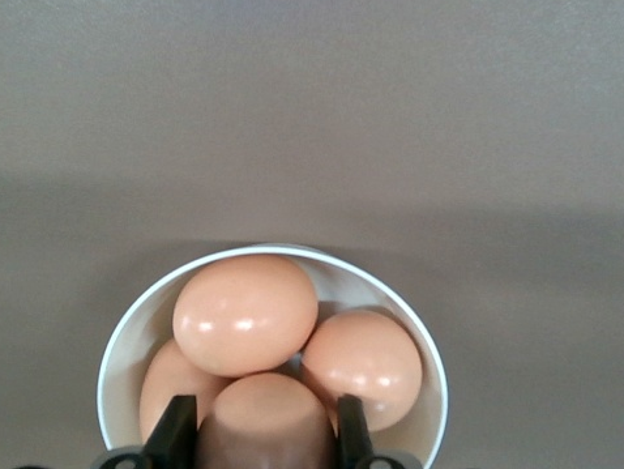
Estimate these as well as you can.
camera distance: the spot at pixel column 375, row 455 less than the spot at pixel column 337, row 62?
yes
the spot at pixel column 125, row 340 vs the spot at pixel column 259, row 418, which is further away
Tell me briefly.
The spot at pixel column 125, row 340, by depth.
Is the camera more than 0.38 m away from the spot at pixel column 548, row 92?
no
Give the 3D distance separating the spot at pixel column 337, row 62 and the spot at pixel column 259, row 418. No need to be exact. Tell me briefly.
~0.12 m
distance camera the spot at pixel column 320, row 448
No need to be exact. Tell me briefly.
It's about 0.15 m away.
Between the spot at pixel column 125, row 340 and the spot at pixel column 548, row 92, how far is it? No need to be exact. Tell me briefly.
0.18 m or so.
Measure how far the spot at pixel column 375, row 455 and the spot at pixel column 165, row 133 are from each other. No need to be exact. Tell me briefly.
Roughly 0.13 m.
